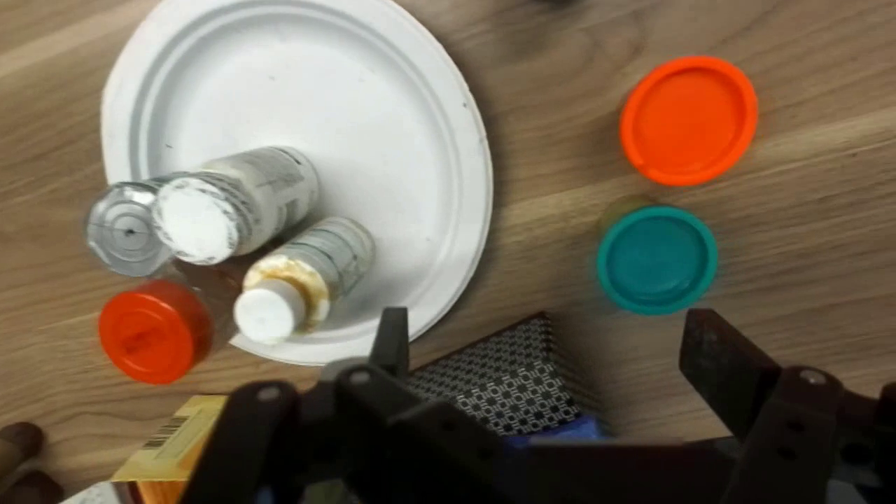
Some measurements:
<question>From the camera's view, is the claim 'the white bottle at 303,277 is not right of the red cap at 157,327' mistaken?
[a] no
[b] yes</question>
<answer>b</answer>
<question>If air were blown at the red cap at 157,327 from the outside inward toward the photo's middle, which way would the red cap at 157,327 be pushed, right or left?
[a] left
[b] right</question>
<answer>b</answer>
